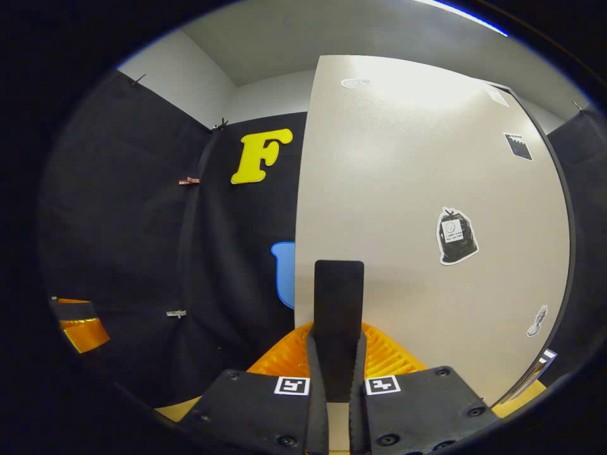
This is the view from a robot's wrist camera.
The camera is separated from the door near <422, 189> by fifteen centimetres.
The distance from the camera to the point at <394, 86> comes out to nineteen centimetres.
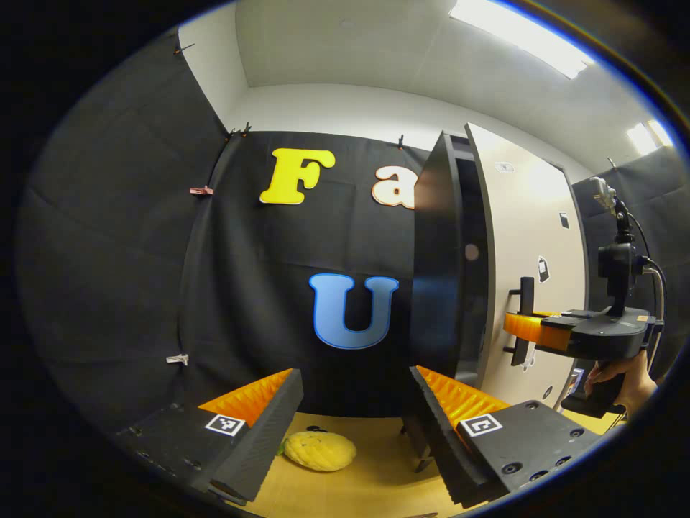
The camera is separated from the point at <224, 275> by seventy-four centimetres.
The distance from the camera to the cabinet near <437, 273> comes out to forty-eight centimetres.
